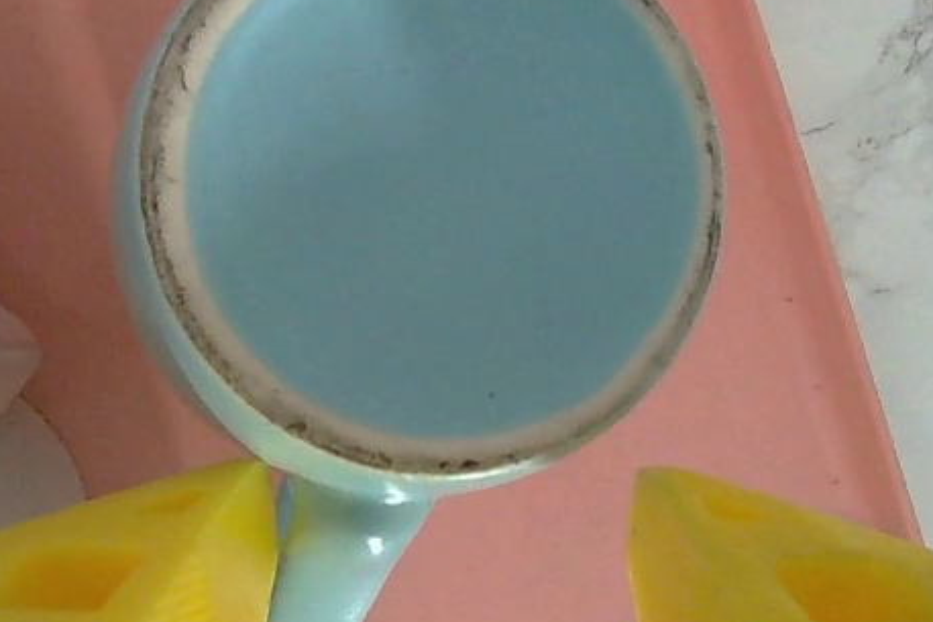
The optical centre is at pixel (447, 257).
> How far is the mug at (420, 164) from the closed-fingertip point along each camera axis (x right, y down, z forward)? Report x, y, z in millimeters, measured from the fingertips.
(-3, -38, -20)
